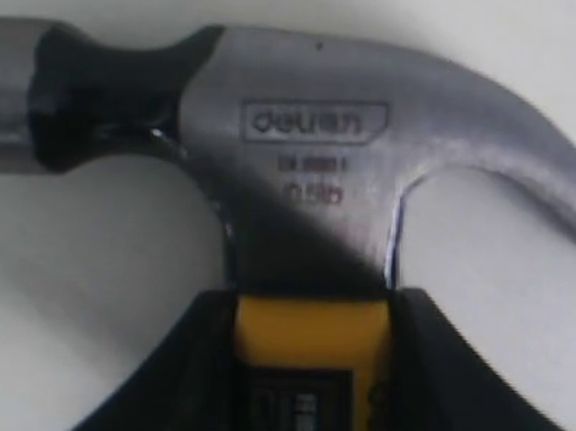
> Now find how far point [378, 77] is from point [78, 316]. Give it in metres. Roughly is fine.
0.07
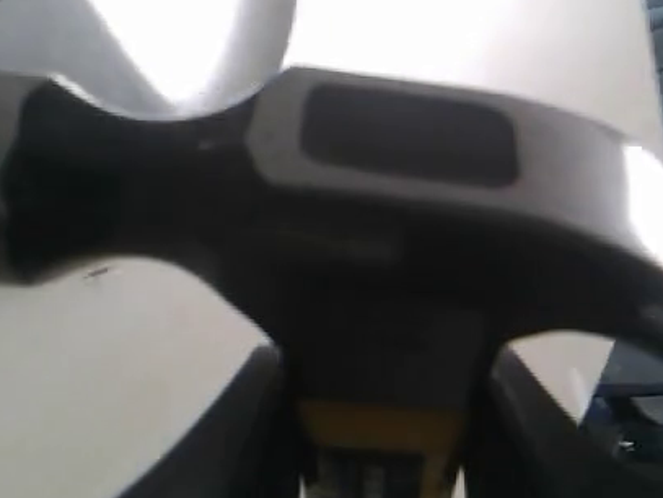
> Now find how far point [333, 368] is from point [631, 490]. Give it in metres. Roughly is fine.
0.03
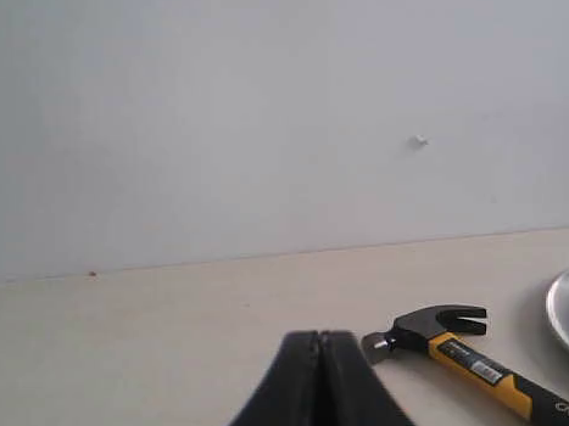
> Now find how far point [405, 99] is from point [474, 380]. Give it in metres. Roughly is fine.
0.31
